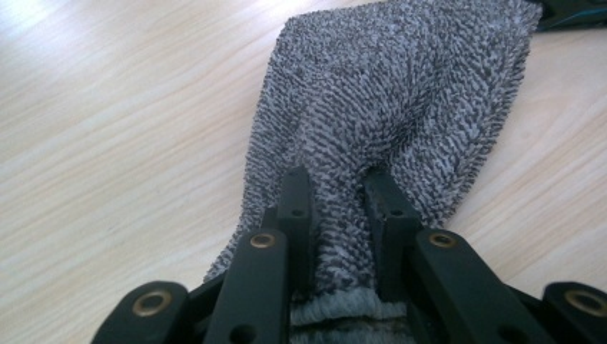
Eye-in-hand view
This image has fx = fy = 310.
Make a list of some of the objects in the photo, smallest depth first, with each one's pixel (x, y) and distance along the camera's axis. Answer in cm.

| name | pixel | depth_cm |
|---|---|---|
| black plastic object | [471, 303] | 6.2 |
| black plastic object | [153, 313] | 6.4 |
| black plastic object | [252, 300] | 6.5 |
| black plastic object | [395, 224] | 8.7 |

